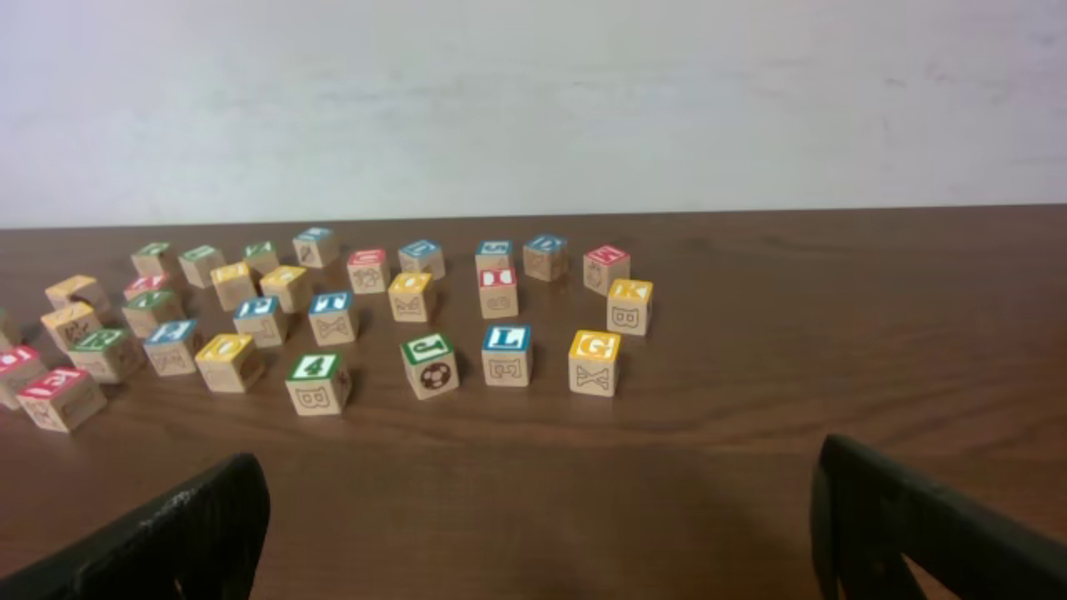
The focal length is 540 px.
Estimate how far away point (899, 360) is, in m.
0.367
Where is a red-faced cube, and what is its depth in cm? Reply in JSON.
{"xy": [60, 399], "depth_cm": 35.2}
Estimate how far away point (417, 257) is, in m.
0.484
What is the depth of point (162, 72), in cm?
58.2
